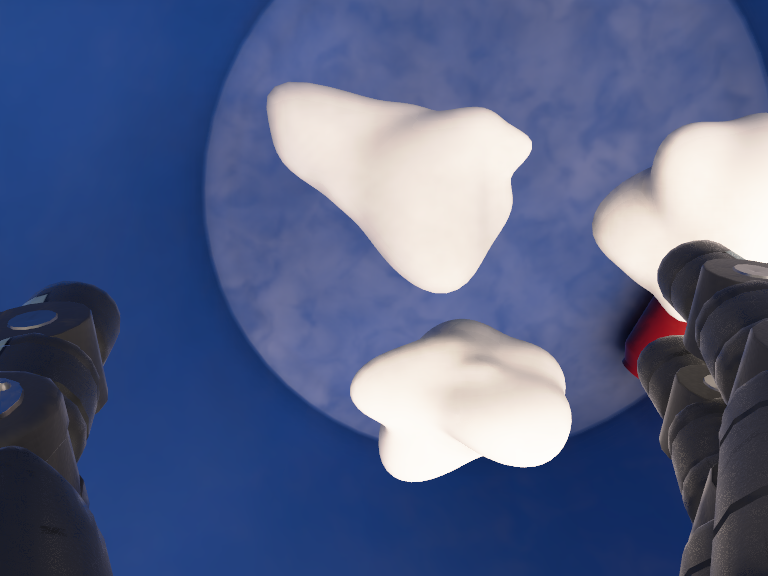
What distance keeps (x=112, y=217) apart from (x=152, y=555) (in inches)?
7.54

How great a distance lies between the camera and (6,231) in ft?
0.76

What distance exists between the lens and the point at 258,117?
0.38 m

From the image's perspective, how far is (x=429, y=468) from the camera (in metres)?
0.24

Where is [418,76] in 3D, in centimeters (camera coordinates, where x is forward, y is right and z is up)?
(36.8, 2.5, 15.0)

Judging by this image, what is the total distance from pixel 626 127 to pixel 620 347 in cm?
18.4

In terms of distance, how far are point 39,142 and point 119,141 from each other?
0.05 m

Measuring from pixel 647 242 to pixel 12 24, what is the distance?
0.26 meters

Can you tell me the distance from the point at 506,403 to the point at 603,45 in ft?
0.94

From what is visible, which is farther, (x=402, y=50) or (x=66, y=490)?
(x=402, y=50)

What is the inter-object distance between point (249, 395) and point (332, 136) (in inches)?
10.86

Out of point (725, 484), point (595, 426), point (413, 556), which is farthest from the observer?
point (595, 426)

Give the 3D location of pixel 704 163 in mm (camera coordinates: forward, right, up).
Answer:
(180, 112, 43)

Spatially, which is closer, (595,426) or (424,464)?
(424,464)

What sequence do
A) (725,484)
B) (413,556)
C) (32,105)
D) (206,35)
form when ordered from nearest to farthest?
(725,484) → (32,105) → (206,35) → (413,556)

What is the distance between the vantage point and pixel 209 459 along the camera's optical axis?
0.35 metres

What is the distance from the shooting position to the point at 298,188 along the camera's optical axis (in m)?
0.40

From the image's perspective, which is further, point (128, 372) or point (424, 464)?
point (128, 372)

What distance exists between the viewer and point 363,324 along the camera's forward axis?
437 mm

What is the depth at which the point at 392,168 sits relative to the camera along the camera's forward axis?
0.18 m

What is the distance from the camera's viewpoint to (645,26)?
0.36 metres

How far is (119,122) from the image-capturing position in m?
0.28

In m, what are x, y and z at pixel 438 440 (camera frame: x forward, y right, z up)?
(0.227, 0.024, -0.067)
